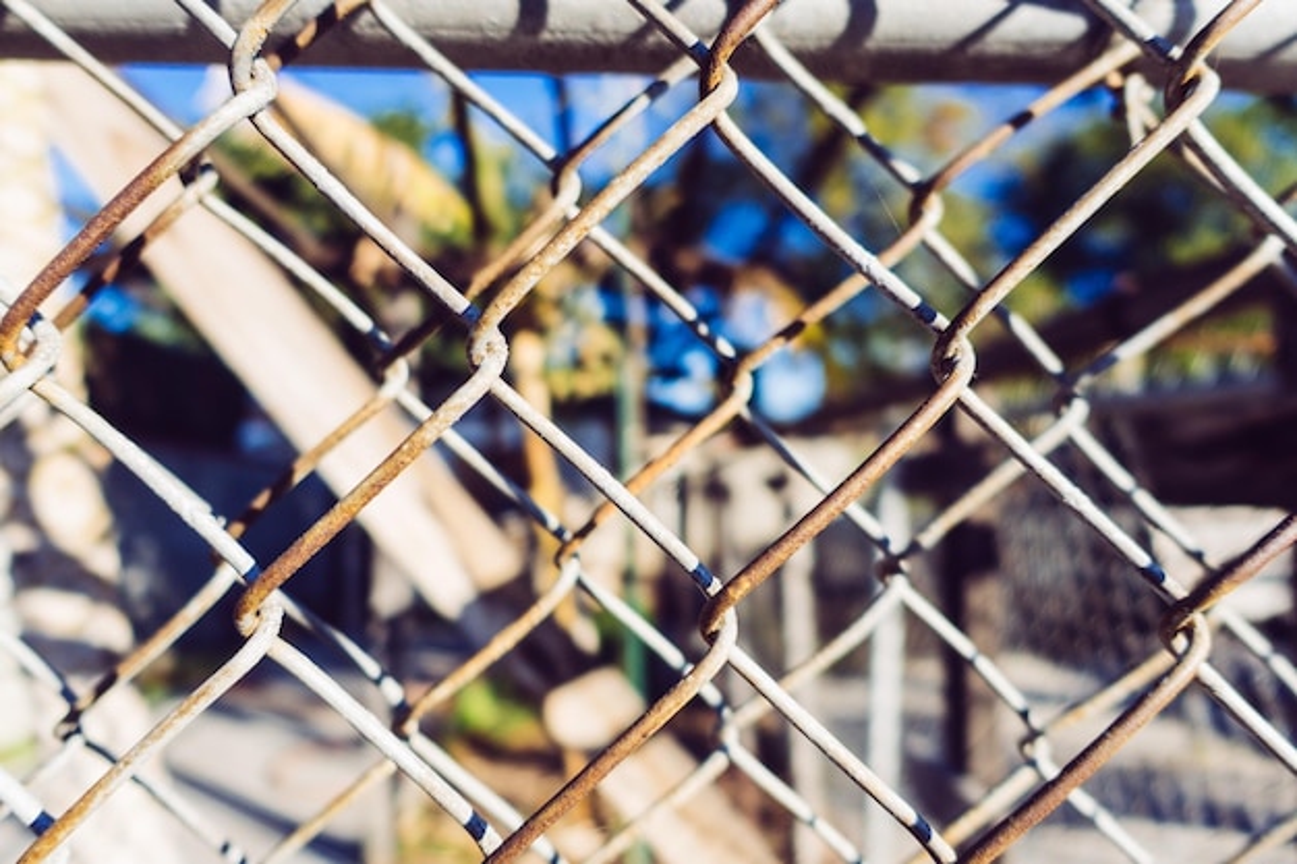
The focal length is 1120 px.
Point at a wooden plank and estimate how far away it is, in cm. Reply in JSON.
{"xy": [289, 359], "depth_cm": 250.2}
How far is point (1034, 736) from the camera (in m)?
1.91
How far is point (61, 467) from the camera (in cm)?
252.9
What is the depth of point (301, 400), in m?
2.49
